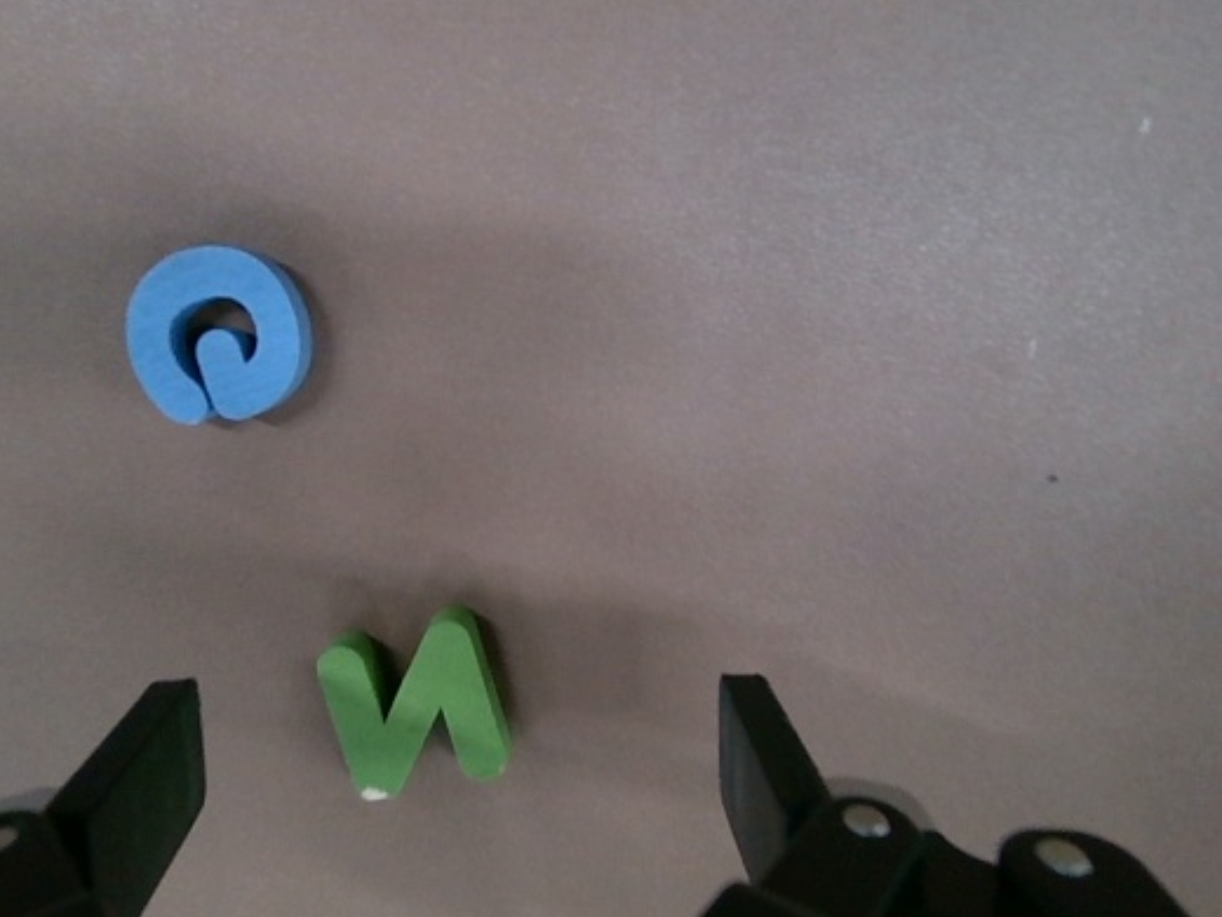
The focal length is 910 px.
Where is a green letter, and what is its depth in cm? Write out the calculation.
Pixel: (450, 680)
Edges: (337, 731), (494, 684)
Span in the image = √((494 - 337)² + (731 - 684)²) = 164 px
Real span ≈ 3.1 cm
Depth = focal length × real span / span in the image = 910 × 3.1 / 164 = 17.2 cm
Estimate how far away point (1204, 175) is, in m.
0.156
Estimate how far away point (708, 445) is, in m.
0.166
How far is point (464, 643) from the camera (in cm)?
16.6
